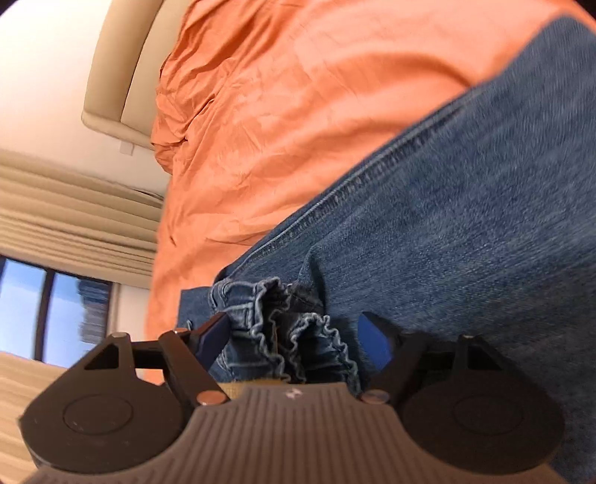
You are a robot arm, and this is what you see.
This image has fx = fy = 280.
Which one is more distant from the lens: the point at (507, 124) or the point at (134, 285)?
point at (134, 285)
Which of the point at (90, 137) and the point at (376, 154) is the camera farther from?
point at (90, 137)
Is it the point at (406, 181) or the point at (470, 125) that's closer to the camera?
point at (470, 125)
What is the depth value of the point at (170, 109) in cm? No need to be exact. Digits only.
75
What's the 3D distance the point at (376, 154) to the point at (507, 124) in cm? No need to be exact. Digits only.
7
